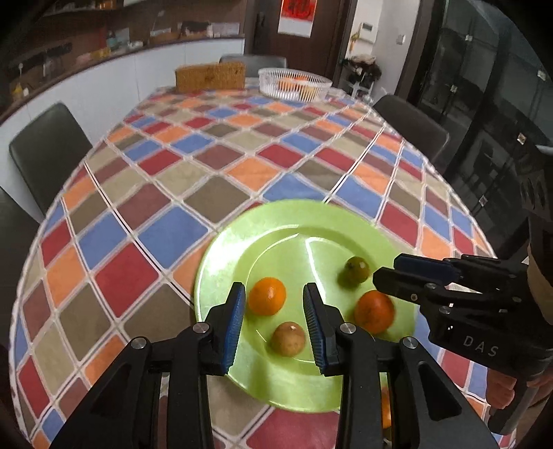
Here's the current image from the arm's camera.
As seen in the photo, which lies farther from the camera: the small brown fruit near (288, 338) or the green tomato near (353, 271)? Probably the green tomato.
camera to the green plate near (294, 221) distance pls 23.9 centimetres from the camera.
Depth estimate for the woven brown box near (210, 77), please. Approximately 56.8 centimetres.
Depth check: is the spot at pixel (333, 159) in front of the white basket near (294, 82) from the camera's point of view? Yes
